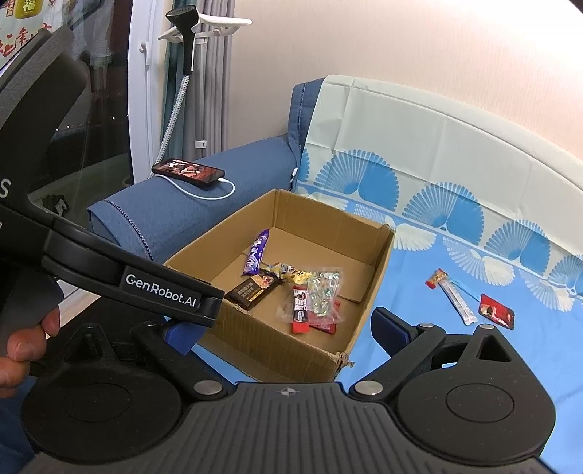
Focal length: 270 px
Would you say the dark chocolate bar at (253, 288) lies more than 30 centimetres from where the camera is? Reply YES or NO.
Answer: YES
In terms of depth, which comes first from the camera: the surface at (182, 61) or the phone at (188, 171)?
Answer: the phone at (188, 171)
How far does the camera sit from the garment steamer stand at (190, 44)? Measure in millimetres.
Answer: 690 millimetres
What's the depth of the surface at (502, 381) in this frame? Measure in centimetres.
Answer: 4.8 centimetres
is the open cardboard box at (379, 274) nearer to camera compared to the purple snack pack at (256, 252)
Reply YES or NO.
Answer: YES
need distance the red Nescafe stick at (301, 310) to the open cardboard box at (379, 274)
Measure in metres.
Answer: 0.145 metres
